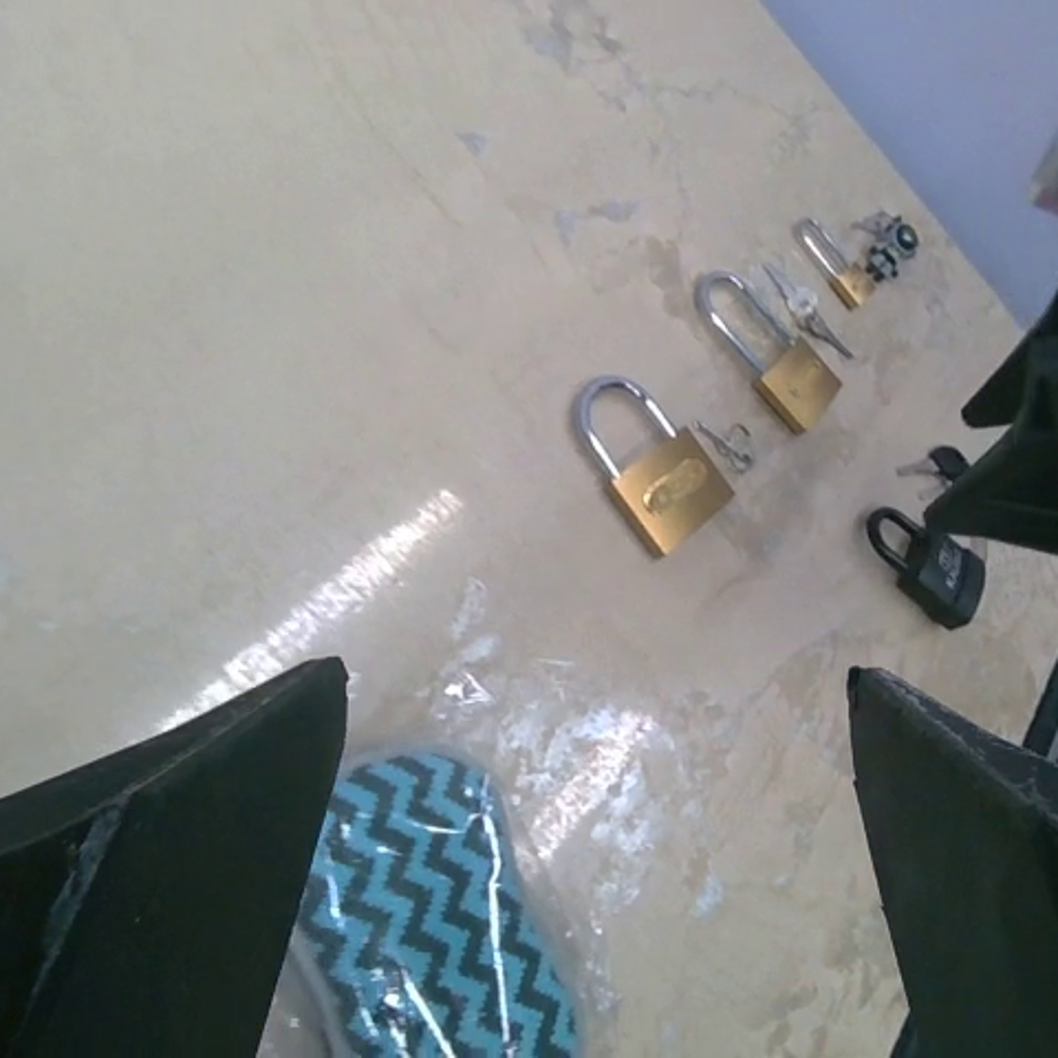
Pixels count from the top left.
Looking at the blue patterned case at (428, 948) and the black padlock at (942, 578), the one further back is the black padlock.
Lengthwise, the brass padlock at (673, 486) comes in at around 0.103 meters.
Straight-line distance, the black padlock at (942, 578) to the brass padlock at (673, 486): 0.198 meters.
